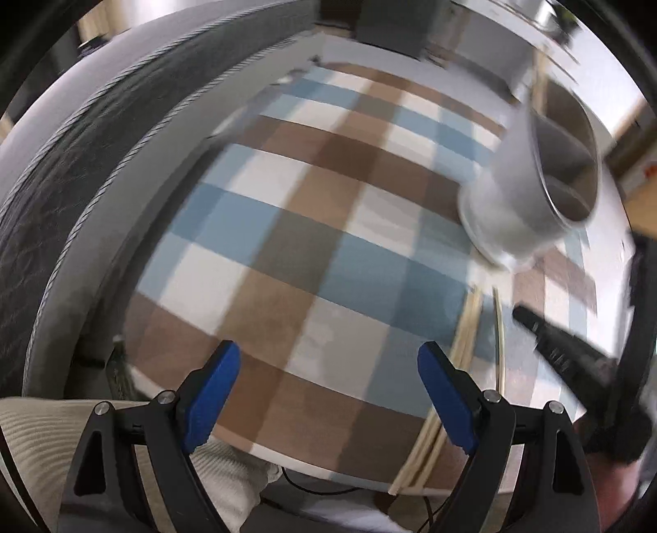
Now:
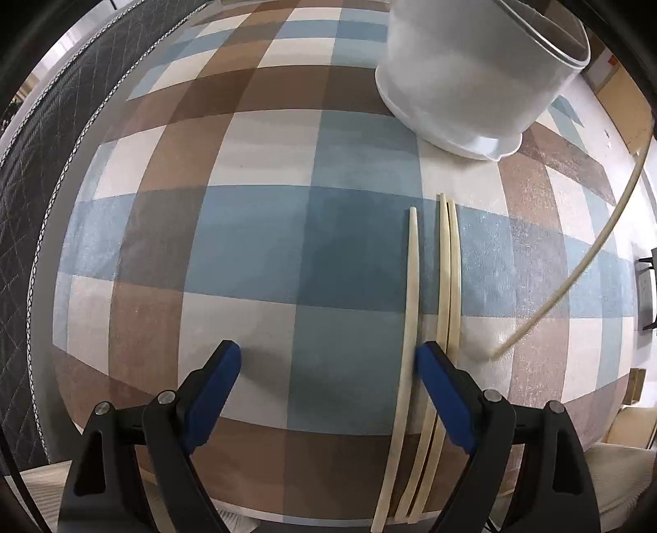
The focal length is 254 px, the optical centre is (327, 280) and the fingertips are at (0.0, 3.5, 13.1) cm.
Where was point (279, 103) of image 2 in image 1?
[396, 189]
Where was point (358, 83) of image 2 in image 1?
[446, 191]
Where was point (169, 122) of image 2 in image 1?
[312, 163]
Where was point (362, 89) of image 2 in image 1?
[447, 197]
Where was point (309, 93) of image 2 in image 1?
[415, 189]
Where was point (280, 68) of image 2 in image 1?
[398, 158]
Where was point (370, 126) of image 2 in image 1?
[447, 228]
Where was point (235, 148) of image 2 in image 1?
[364, 211]
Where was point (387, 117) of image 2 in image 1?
[457, 225]
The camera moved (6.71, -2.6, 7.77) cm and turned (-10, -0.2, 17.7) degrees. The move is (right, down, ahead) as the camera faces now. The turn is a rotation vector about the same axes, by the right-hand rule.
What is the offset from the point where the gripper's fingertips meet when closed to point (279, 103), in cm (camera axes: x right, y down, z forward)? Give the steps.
Same point in image 1: (396, 189)
Lens distortion: too large to triangulate
Depth by eye ≈ 14.4 cm
Right of the camera ≈ -3.4 cm
Down from the camera ≈ -12.4 cm
From the fingertips = (right, down, depth) − fingertips = (-3.4, -12.4, 14.4) − (0.0, 3.5, 13.1) = (-3.4, -15.9, 1.3) cm
Between the fingers? no
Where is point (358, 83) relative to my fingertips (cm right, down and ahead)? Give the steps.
Same point in image 1: (446, 191)
Lens distortion: too large to triangulate
Depth by eye ≈ 14.8 cm
Right of the camera ≈ 2.3 cm
Down from the camera ≈ -14.9 cm
From the fingertips = (right, down, depth) − fingertips = (2.3, -14.9, 14.8) − (0.0, 3.5, 13.1) = (2.3, -18.4, 1.7) cm
Between the fingers? no
